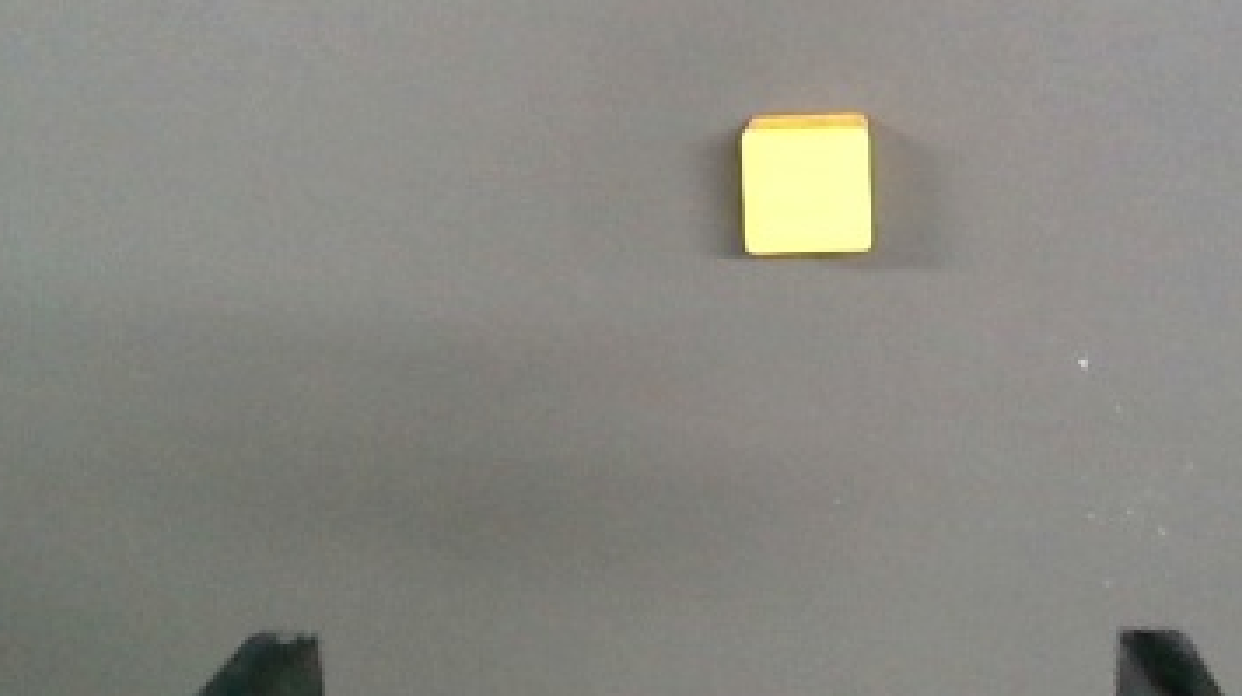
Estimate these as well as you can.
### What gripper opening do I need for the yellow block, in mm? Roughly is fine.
50 millimeters.

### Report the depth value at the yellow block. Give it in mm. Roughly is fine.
536 millimeters.

